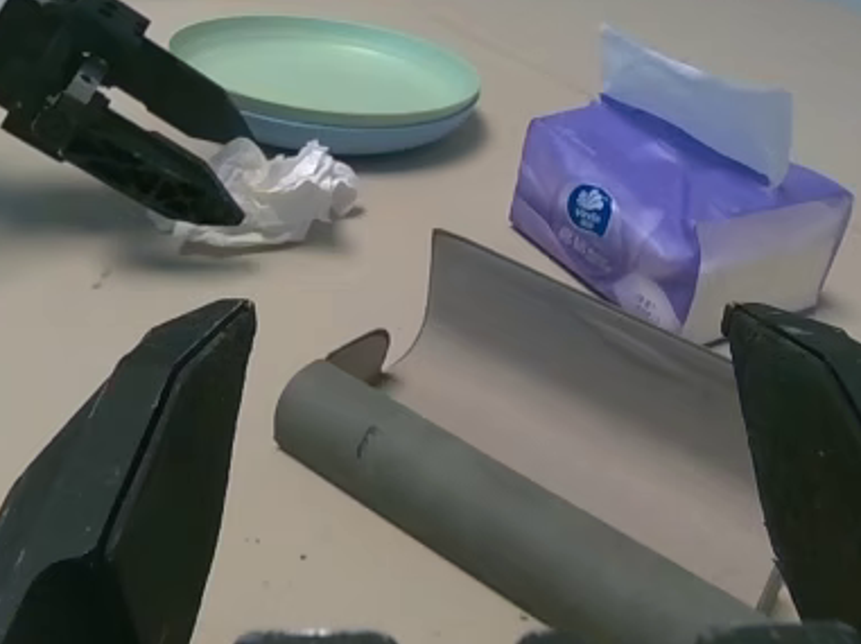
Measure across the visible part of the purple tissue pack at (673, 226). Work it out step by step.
Actual size ≈ 14.6 cm
Edge pixels: (520, 171), (824, 281)
Size in the image = √((824 − 520)² + (281 − 171)²) = 323 px
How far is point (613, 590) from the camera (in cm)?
22.9
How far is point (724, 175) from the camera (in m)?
0.371
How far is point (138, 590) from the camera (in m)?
0.083
